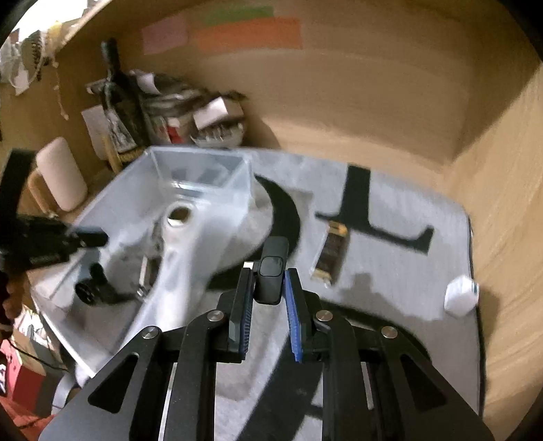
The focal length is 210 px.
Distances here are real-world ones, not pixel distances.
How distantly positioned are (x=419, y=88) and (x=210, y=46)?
401 mm

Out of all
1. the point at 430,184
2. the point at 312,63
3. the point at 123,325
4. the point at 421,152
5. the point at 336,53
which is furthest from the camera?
the point at 430,184

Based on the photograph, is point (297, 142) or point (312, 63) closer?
point (312, 63)

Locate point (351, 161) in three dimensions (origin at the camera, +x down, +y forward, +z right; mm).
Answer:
(-119, 397, 161)

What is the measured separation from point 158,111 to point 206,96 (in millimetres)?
109

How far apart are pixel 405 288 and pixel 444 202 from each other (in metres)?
0.179

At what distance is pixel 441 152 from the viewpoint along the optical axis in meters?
0.296

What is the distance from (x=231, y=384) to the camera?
0.137m

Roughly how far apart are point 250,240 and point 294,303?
0.537 ft

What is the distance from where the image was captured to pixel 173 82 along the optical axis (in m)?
0.357

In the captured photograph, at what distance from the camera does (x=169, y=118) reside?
33.9 cm

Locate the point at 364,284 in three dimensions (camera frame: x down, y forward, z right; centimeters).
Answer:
(6.7, 20.3, 9.8)

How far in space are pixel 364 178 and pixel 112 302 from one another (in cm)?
39.6

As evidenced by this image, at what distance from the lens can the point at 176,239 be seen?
206 millimetres

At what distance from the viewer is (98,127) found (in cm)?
34.0

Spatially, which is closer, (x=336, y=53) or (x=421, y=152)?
(x=336, y=53)

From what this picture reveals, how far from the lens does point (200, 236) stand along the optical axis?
25.0cm

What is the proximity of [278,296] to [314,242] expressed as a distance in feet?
0.450

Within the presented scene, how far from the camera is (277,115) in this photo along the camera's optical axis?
0.387 metres

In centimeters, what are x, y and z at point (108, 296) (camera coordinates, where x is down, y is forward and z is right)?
(8.3, 17.4, -18.0)

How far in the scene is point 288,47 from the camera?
283mm

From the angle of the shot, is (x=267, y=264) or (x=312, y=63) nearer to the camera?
(x=267, y=264)

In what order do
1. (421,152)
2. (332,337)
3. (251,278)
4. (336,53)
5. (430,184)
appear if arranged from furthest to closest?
1. (430,184)
2. (421,152)
3. (336,53)
4. (251,278)
5. (332,337)
